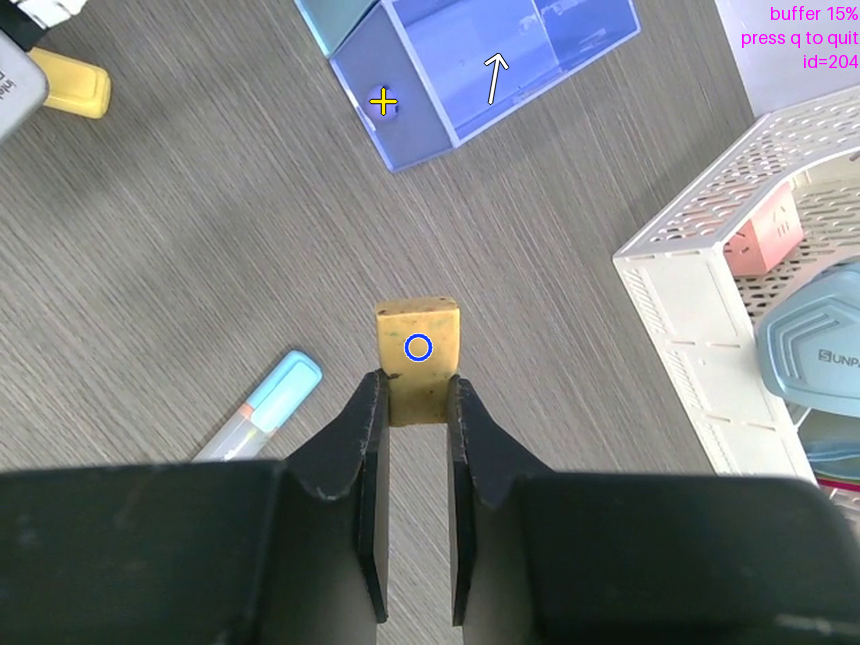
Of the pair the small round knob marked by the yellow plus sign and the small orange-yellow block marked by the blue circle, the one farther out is the small round knob.
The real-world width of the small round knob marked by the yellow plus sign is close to 19 millimetres.
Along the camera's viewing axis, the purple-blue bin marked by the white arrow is 356 millimetres out.
